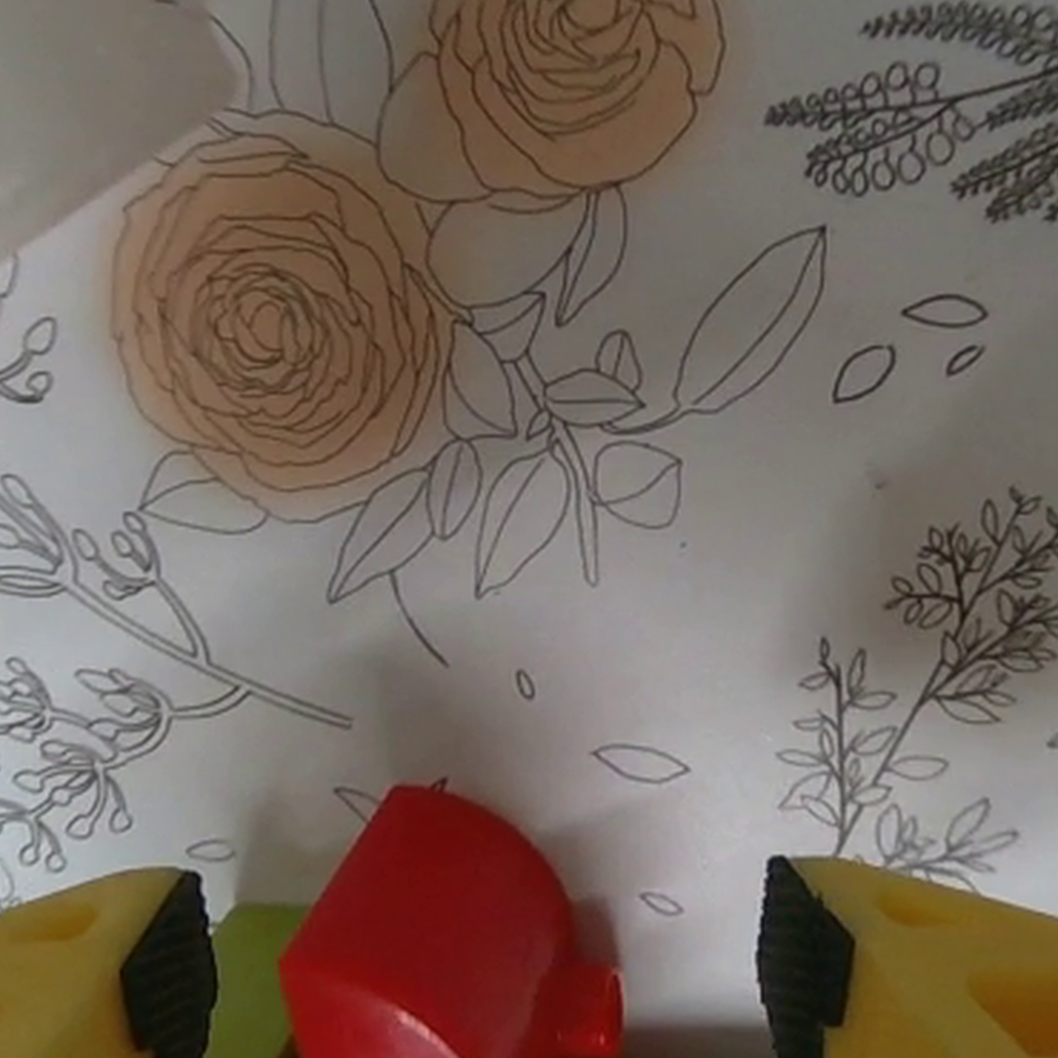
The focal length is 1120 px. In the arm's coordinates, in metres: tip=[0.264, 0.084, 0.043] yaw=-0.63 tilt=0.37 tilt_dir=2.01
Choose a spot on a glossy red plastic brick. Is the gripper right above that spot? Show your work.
Glossy red plastic brick: at (410, 1042)
Where the gripper would land: (572, 742)
Gap right in the picture ≈ -0.007 m
Gap up in the picture ≈ -0.015 m
Picture right, in the arm's axes = (cos(yaw), sin(yaw)) = (cos(-0.63), sin(-0.63)) = (0.808, -0.589)
Picture up, in the arm's axes = (-sin(yaw), cos(yaw)) = (0.589, 0.808)
Move = gap right · picture right + gap up · picture up = -0.007 · (0.808, -0.589) + (-0.015) · (0.589, 0.808) = (-0.014, -0.008) m
Goal = tip + move = (0.264, 0.084) + (-0.014, -0.008) = (0.250, 0.076) m
Length of the move = √((-0.014)² + (-0.008)²) = 0.016 m
Lined up (within 0.02 m)? 0.016 < 0.02, so yes
